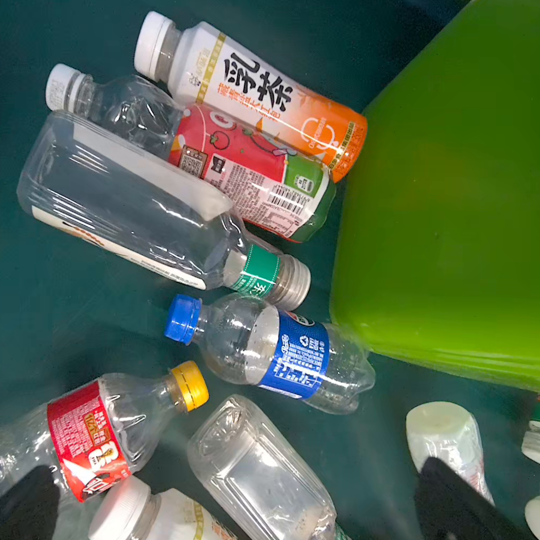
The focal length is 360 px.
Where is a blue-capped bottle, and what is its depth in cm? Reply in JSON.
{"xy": [263, 345], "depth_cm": 24.0}
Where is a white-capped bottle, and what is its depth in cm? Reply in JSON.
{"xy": [142, 525], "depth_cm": 21.8}
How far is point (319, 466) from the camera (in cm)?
30.3
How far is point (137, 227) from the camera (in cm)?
21.7
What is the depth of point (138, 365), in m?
0.27
